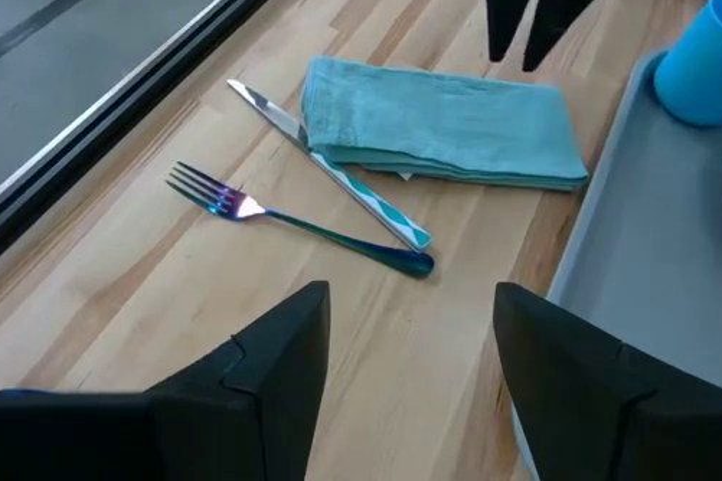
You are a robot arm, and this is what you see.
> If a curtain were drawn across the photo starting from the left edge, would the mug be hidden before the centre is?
no
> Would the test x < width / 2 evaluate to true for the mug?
no
